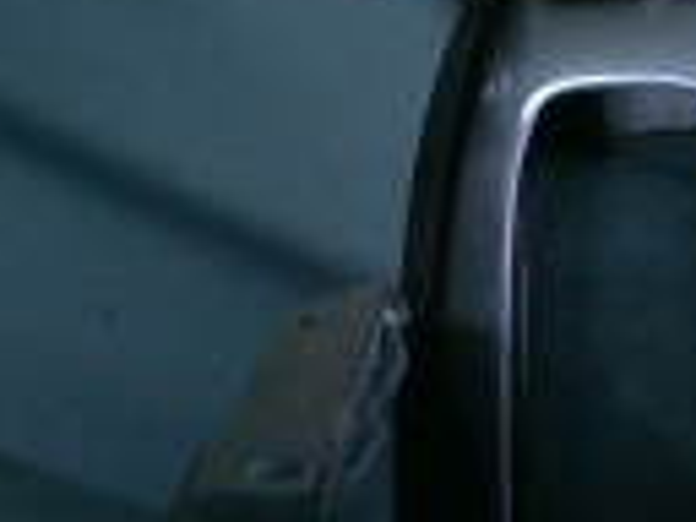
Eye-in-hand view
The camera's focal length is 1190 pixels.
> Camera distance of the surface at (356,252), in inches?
Estimated at 9.9 inches.
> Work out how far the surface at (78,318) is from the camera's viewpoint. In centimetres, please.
That's 25.8 centimetres.
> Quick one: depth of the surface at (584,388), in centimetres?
About 9.3 centimetres from the camera.
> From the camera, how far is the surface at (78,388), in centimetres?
Roughly 25.7 centimetres from the viewpoint.
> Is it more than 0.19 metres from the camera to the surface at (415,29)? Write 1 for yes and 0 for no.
1
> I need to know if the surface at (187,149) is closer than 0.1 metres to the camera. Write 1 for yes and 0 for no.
0
